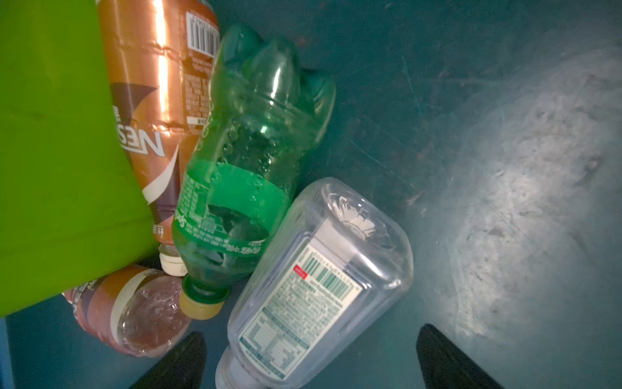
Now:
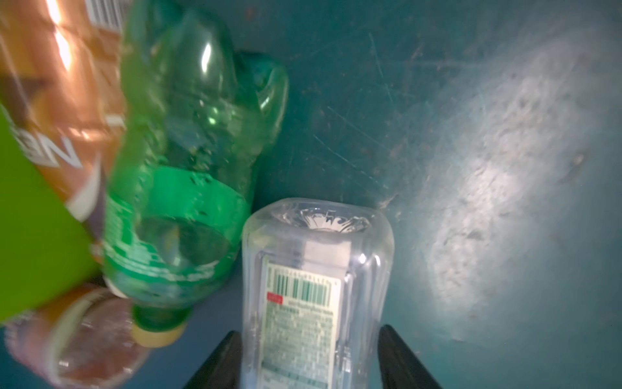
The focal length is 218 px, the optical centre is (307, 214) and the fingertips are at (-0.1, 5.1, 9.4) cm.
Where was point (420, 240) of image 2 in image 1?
[443, 234]
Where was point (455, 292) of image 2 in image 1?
[477, 286]
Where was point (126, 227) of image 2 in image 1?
[201, 201]
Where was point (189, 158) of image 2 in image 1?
[257, 148]
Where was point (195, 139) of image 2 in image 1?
[264, 133]
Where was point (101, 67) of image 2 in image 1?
[190, 80]
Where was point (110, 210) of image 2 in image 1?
[189, 188]
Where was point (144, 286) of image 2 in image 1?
[206, 253]
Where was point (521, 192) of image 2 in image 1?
[540, 193]
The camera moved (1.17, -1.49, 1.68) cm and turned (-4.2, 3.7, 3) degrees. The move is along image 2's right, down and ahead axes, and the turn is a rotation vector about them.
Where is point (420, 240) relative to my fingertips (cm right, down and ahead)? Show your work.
In image 1: (443, 234)
Lens distortion: small
Corrected for the turn = (443, 234) rotated by (4.2, -3.7, -3) degrees = (424, 211)
Shift in y = 211 - 240 = -29 px
Pixels from centre = 211 - 214 = -3 px
Depth = (focal length * move down - pixels from centre * move ahead) / shift = (218 * (-1.49) - (-3) * 1.68) / (-29) = (-324.82 - (-5.04)) / (-29) = -319.78 / (-29) = 11.0 cm
Right of the camera = (x - centre x) * depth / focal length = (420 - 307) * 11.0 / 218 = 5.7 cm
Down from the camera = (y - centre y) * depth / focal length = (240 - 214) * 11.0 / 218 = 1.3 cm
From the fingertips = (right, down, depth) - fingertips = (5.7, 1.3, 11.0) - (-0.1, 5.1, 9.4) = (5.8, -3.8, 1.6) cm
If I closed now, would that point be between the fingertips? no
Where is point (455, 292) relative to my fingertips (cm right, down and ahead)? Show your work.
In image 1: (477, 286)
Lens distortion: small
Corrected for the turn = (477, 286) rotated by (4.2, -3.7, -3) degrees = (455, 258)
Shift in y = 258 - 292 = -34 px
Pixels from centre = 258 - 214 = 44 px
Depth = (focal length * move down - pixels from centre * move ahead) / shift = (218 * (-1.49) - 44 * 1.68) / (-34) = (-324.82 - 73.92) / (-34) = -398.74 / (-34) = 11.7 cm
Right of the camera ~ 8.0 cm
Down from the camera ~ 3.8 cm
From the fingertips = (right, down, depth) - fingertips = (8.0, 3.8, 11.7) - (-0.1, 5.1, 9.4) = (8.1, -1.3, 2.3) cm
If I closed now, would that point be between the fingertips? no
